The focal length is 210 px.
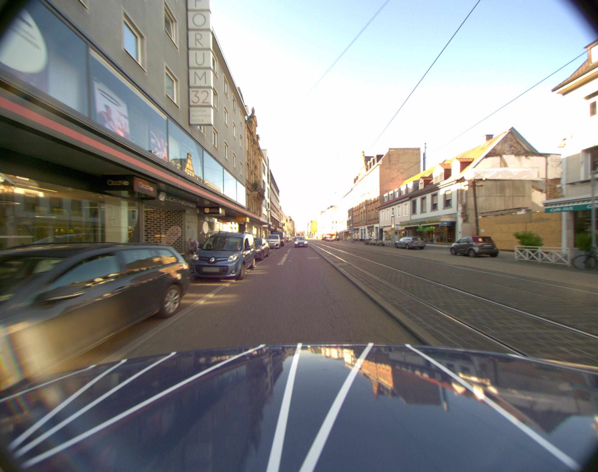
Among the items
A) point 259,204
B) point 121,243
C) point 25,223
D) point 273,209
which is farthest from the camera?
point 273,209

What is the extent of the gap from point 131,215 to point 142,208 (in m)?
0.60

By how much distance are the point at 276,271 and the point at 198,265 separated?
399cm

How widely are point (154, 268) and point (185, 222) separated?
29.4 ft

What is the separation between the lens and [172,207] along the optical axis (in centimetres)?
976

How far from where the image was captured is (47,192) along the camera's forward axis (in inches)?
245

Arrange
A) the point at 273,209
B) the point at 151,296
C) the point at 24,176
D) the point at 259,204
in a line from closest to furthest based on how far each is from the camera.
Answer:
the point at 151,296
the point at 24,176
the point at 259,204
the point at 273,209

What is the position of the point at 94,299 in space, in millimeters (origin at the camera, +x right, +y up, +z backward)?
(-2917, -865, -2982)

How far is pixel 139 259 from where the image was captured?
3639 mm

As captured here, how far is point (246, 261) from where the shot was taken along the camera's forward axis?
863 cm

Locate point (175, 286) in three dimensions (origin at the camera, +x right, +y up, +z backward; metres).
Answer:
(-2.52, -0.97, -4.25)

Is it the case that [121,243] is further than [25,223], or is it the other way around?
[25,223]

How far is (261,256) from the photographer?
1368 cm

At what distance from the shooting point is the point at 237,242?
854 centimetres

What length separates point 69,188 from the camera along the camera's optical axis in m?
5.92

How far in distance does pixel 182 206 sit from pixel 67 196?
13.3 ft

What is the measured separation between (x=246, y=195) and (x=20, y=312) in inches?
976

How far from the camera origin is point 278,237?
29766mm

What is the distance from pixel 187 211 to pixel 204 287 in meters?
5.96

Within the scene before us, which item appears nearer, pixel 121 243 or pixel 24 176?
pixel 24 176

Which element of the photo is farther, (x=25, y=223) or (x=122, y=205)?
(x=25, y=223)

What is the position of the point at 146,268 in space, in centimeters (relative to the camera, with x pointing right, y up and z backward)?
(-271, -53, -371)

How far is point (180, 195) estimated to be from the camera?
33.1 ft
